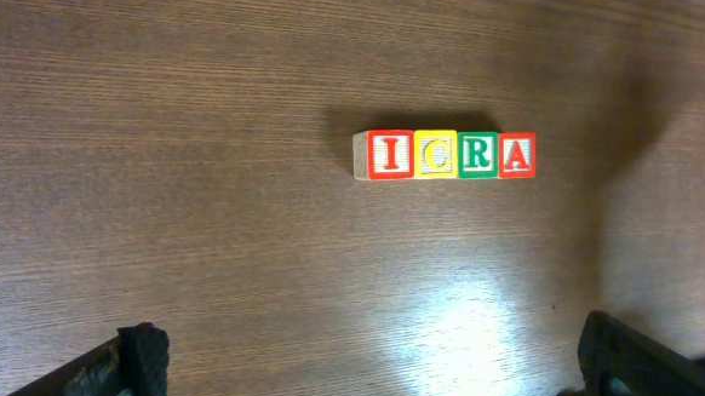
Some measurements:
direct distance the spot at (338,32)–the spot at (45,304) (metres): 0.233
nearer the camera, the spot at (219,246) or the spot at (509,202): spot at (219,246)
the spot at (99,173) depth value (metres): 0.221
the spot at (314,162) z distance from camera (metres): 0.255
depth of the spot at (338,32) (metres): 0.254
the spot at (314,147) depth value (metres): 0.254
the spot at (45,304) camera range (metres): 0.218
